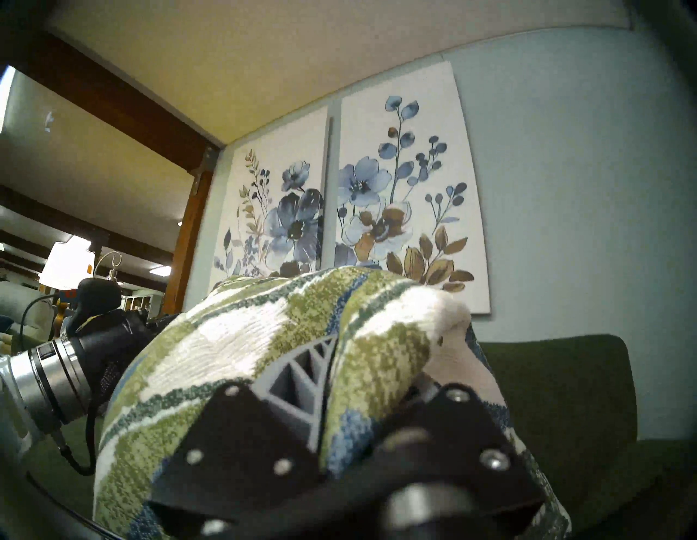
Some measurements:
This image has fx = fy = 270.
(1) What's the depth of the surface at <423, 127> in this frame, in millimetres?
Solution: 1138 millimetres
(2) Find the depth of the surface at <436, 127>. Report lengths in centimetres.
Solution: 110 centimetres
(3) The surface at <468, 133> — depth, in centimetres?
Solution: 106 centimetres
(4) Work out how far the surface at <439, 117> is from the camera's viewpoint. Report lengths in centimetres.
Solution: 111 centimetres
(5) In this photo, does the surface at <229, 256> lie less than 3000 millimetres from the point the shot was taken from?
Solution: Yes
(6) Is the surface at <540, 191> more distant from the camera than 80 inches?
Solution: No
